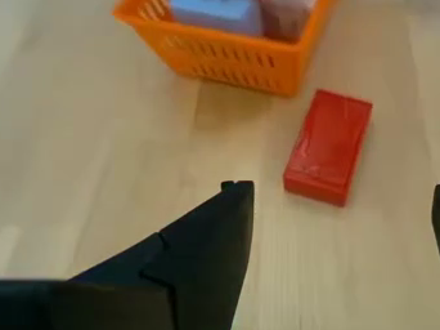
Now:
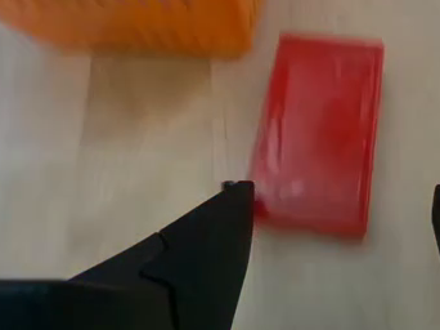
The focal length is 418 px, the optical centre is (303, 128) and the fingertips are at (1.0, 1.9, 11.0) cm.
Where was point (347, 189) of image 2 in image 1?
[340, 176]
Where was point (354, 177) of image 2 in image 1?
[344, 171]
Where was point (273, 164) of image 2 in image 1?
[303, 156]
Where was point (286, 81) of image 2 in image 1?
[315, 116]
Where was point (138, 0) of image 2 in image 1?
[241, 60]
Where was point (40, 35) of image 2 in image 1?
[177, 67]
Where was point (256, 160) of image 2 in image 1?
[294, 153]
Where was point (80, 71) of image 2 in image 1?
[194, 89]
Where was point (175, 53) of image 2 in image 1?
[251, 89]
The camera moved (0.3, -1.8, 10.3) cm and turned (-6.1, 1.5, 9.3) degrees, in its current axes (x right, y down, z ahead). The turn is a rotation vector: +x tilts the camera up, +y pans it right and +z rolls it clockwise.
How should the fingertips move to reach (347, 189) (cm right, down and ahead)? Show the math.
Same point in image 1: (340, 176)
Lens distortion: small
With the camera's turn undone = (340, 176) rotated by (6.1, -1.5, -9.3) degrees = (332, 126)
Shift in y = 126 - 189 = -63 px
Pixels from centre = 126 - 128 = -2 px
Depth = (focal length · move down - pixels from centre · move ahead) / shift = (418 · (-1.8) - (-2) · 10.3) / (-63) = (-752.4 - (-20.6)) / (-63) = -731.8 / (-63) = 11.6 cm
Right of the camera = (x - centre x) · depth / focal length = (347 - 303) · 11.6 / 418 = 1.2 cm
Down from the camera = (y - centre y) · depth / focal length = (189 - 128) · 11.6 / 418 = 1.7 cm
Offset = (right, down, depth) - fingertips = (1.2, 1.7, 11.6) - (1.0, 1.9, 11.0) = (0.2, -0.2, 0.6) cm
Would closing now pinch that exact spot? maybe
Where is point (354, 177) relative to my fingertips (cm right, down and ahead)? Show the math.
Same point in image 1: (344, 171)
Lens distortion: small
With the camera's turn undone = (344, 171) rotated by (6.1, -1.5, -9.3) degrees = (336, 120)
Shift in y = 120 - 177 = -57 px
Pixels from centre = 120 - 128 = -8 px
Depth = (focal length · move down - pixels from centre · move ahead) / shift = (418 · (-1.8) - (-8) · 10.3) / (-57) = (-752.4 - (-82.4)) / (-57) = -670 / (-57) = 11.8 cm
Right of the camera = (x - centre x) · depth / focal length = (354 - 303) · 11.8 / 418 = 1.4 cm
Down from the camera = (y - centre y) · depth / focal length = (177 - 128) · 11.8 / 418 = 1.4 cm
Offset = (right, down, depth) - fingertips = (1.4, 1.4, 11.8) - (1.0, 1.9, 11.0) = (0.4, -0.5, 0.8) cm
Would closing now pinch that exact spot? maybe
